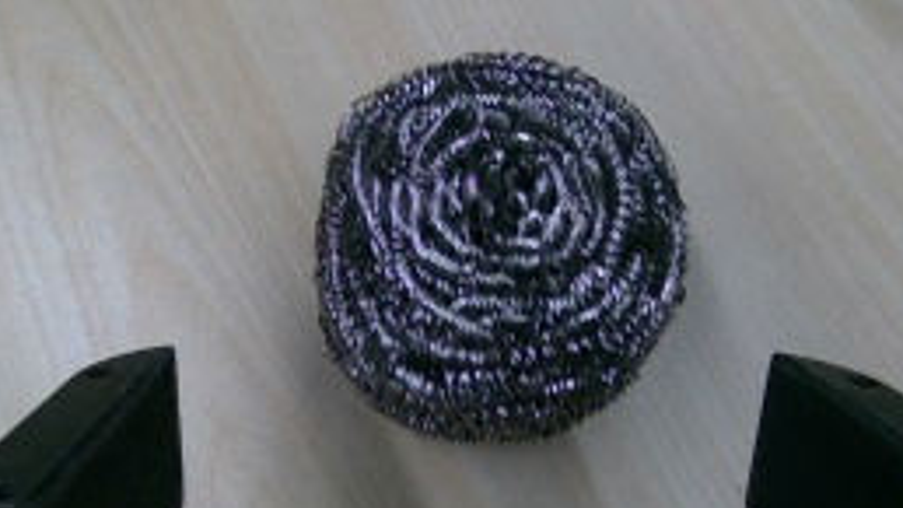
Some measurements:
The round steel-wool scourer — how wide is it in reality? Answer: around 5.4 centimeters
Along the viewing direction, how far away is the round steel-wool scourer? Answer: around 10.7 centimeters
